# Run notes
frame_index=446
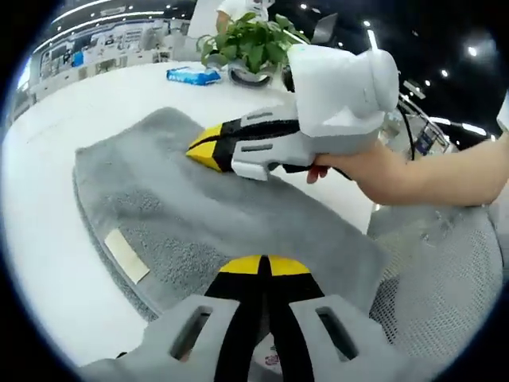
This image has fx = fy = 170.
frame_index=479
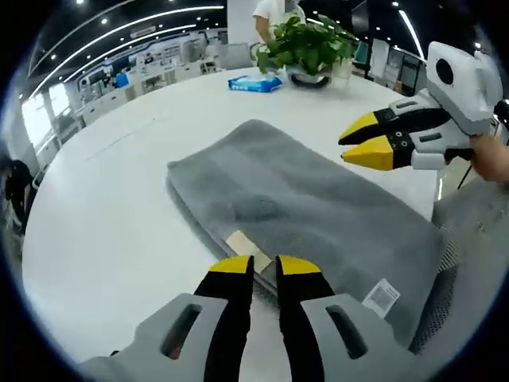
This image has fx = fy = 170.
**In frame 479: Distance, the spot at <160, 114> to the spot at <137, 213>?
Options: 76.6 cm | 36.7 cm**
36.7 cm

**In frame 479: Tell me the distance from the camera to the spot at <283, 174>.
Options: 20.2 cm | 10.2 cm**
20.2 cm

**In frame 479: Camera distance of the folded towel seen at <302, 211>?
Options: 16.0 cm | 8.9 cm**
16.0 cm

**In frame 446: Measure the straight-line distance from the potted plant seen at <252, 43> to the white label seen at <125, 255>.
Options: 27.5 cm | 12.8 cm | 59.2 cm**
59.2 cm

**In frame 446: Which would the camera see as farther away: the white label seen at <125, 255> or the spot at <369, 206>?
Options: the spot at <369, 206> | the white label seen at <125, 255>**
the spot at <369, 206>

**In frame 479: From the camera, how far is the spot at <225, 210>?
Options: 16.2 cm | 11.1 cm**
16.2 cm

